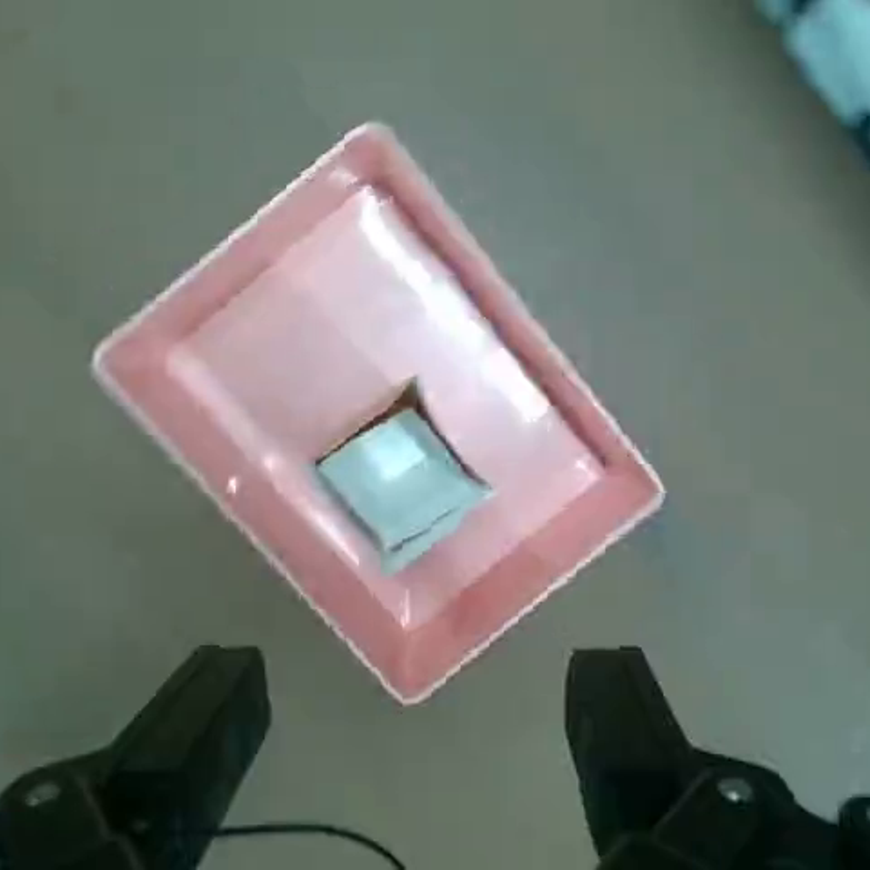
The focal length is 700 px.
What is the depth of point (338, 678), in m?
0.588
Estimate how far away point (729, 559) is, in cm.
60.2
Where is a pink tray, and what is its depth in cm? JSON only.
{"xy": [289, 334], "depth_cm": 54.8}
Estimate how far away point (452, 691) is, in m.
0.598
